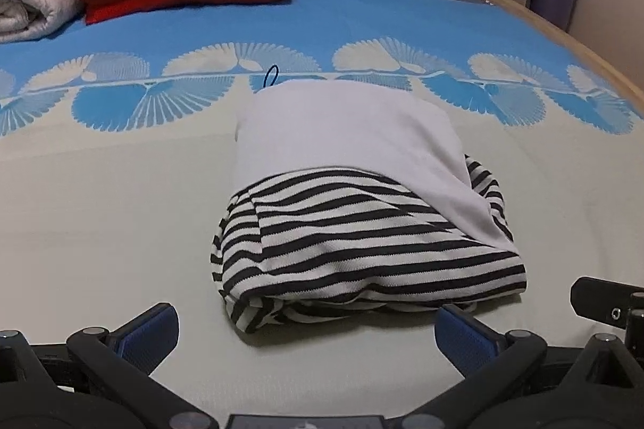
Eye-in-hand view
the striped garment len	214 mm.
closest to lens, the blue bedspread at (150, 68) or the striped garment	The striped garment.
the striped garment aperture needed	118 mm.
